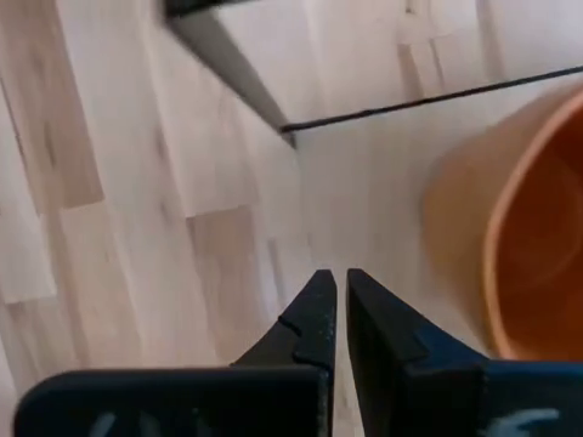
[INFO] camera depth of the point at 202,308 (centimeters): 23.4
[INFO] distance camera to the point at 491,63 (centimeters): 20.3
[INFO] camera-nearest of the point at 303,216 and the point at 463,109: point at 463,109
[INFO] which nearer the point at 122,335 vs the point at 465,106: point at 465,106
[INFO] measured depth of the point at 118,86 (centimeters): 22.2
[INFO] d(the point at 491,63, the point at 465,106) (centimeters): 6.0
